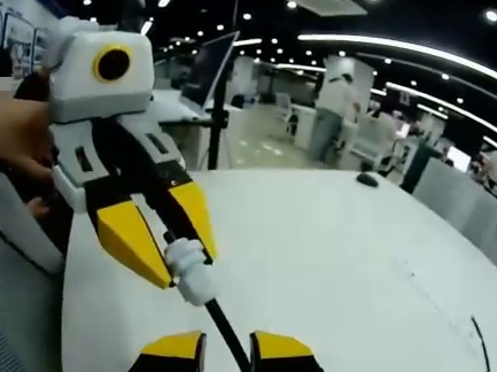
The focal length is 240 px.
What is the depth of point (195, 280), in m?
0.109
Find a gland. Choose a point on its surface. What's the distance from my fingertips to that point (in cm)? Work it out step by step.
Where the fingertips would meet: pixel (223, 326), depth ≈ 12.5 cm
Gland: pixel (188, 268), depth ≈ 11.1 cm
Ahead = object depth - fingertip depth = 11.1 - 12.5 = -1.4 cm
Right of the fingertips ≈ -1.7 cm
Down from the fingertips ≈ -3.7 cm
Straight-line distance = √(ahead² + right² + down²) = √((-1.4)² + (-1.7)² + (-3.7)²) = 4.3 cm
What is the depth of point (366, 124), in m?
2.573
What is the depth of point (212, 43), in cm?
62.1
